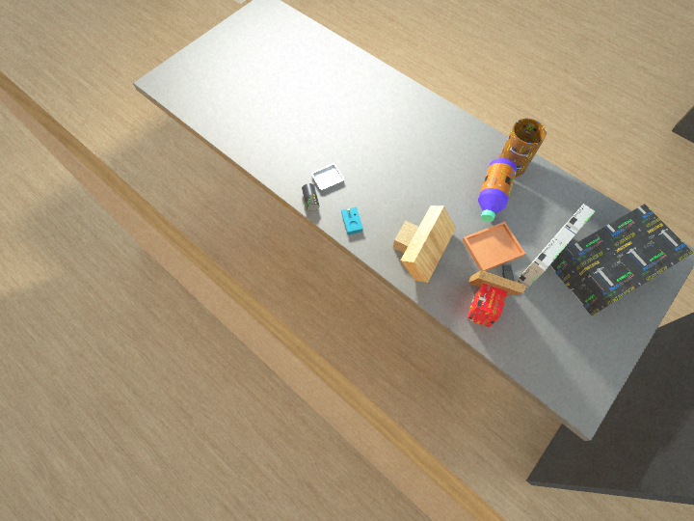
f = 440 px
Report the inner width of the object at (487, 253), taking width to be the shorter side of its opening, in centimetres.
About 8.3 cm
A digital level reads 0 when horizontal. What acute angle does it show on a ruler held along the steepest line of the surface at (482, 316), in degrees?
About 90 deg
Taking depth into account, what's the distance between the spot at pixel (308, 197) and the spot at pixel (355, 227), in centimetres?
About 13.6 cm
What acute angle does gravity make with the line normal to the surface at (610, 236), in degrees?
About 0 deg
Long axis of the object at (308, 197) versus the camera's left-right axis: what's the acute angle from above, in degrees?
About 76 deg
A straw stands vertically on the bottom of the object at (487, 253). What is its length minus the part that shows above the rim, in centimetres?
About 0.9 cm
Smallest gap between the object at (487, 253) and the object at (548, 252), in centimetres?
About 2.4 cm
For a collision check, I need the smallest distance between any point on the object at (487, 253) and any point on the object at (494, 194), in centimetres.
About 1.2 cm
